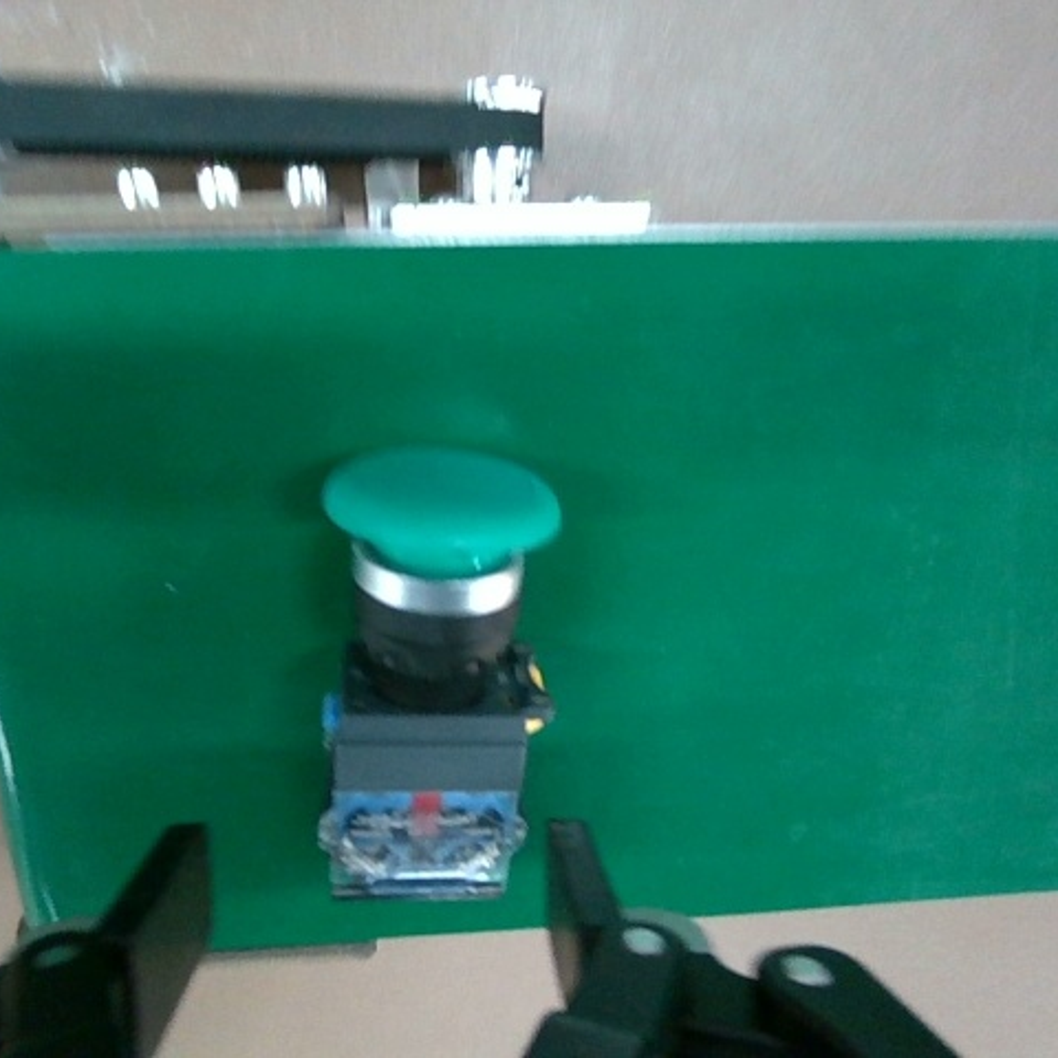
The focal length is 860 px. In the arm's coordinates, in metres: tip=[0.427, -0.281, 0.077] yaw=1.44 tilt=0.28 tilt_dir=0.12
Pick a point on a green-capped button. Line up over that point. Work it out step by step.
Green-capped button: at (441, 512)
Spot straight below the gripper: (378, 861)
Error right in the image ≈ 0.013 m
Error up in the image ≈ 0.069 m
Image right, in the arm's axes = (cos(yaw), sin(yaw)) = (cos(1.44), sin(1.44)) = (0.130, 0.991)
Image up, in the arm's axes = (-sin(yaw), cos(yaw)) = (-0.991, 0.130)
Move = error right × image right + error up × image up = 0.013 × (0.130, 0.991) + 0.069 × (-0.991, 0.130) = (-0.067, 0.022) m
Target = tip + move = (0.427, -0.281) + (-0.067, 0.022) = (0.360, -0.259) m
Length of the move = √((-0.067)² + 0.022²) = 0.071 m
Lined up already (within 0.02 m)? 0.071 ≥ 0.02, so no
